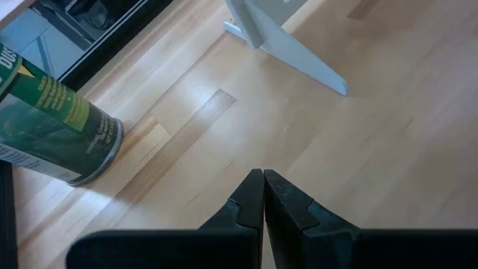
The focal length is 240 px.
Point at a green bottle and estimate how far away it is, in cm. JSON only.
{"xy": [48, 123], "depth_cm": 15.9}
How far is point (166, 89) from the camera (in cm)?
21.9
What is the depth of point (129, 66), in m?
0.268
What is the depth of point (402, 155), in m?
0.115
